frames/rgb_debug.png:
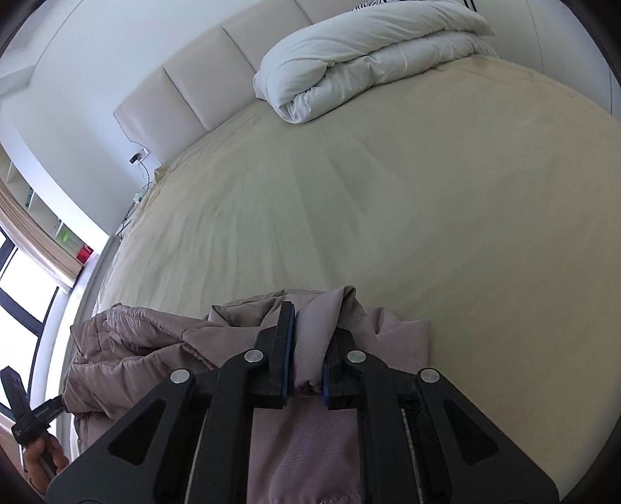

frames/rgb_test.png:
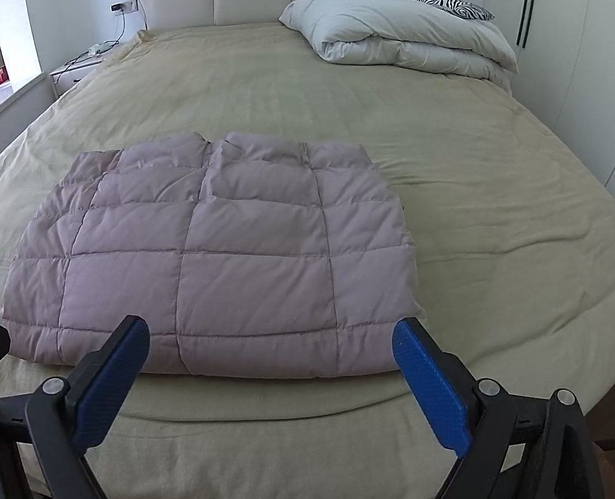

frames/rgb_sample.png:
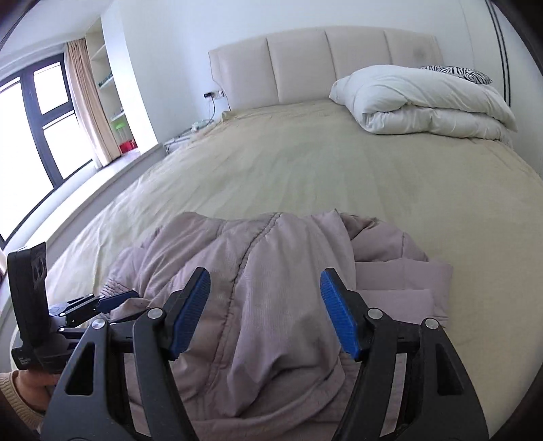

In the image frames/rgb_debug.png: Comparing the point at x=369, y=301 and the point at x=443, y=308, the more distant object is the point at x=369, y=301.
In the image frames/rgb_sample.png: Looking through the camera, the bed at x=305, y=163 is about 52.6 centimeters away.
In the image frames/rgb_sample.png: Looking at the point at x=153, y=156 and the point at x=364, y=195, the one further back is the point at x=153, y=156.
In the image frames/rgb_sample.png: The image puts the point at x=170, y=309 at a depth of 7.4 centimeters.
